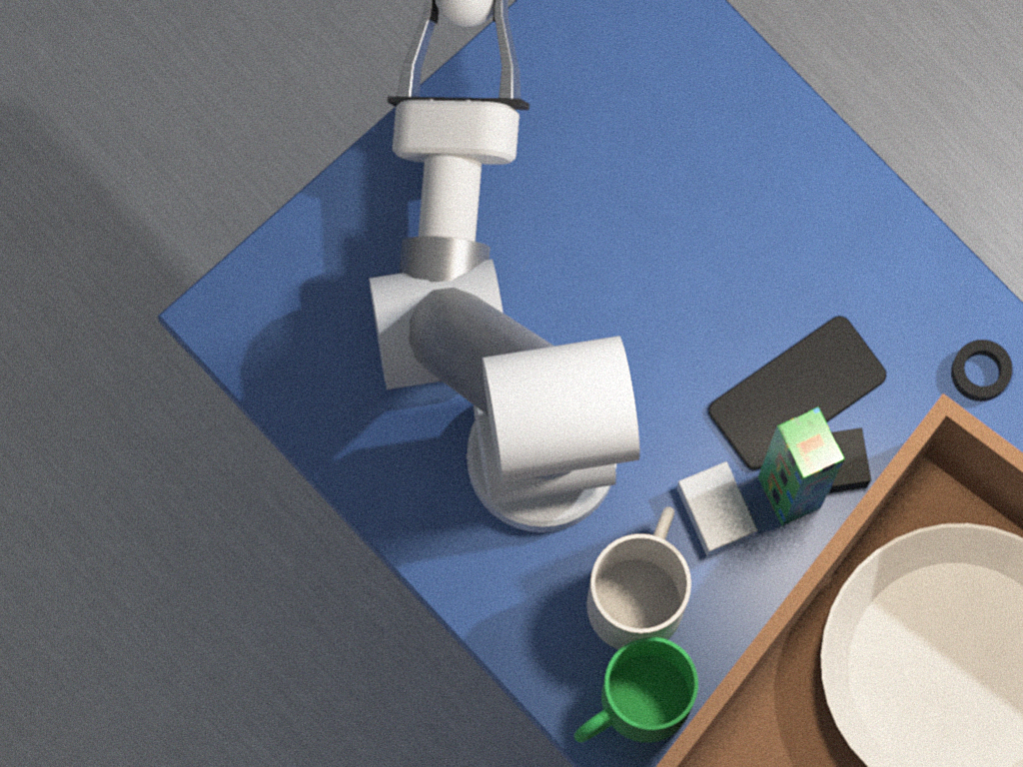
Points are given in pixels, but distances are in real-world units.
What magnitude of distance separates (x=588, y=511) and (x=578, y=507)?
0.50 inches

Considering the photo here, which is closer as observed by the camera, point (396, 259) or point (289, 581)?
point (396, 259)

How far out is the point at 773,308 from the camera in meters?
3.427

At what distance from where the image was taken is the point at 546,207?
11.299 ft

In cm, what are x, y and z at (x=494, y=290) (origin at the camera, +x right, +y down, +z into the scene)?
(-1.5, -7.9, 332.0)

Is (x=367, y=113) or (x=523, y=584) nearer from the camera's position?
(x=523, y=584)

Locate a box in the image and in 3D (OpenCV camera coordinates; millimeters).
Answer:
[716, 508], at (176, 107, 3358)

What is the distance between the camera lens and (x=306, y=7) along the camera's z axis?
4.242m

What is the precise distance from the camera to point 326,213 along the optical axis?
344.0 centimetres

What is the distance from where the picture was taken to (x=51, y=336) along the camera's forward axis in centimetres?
415.8

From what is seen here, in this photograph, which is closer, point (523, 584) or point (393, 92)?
point (523, 584)

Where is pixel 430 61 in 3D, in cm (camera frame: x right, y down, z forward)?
(-8.8, -34.7, 423.0)

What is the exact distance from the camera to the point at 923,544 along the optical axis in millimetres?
3349

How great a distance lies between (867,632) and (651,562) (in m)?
0.194

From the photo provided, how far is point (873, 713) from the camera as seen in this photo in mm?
3343

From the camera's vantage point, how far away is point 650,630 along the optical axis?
10.669 ft

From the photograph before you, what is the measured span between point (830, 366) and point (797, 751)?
337mm

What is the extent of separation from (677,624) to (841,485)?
0.187 metres
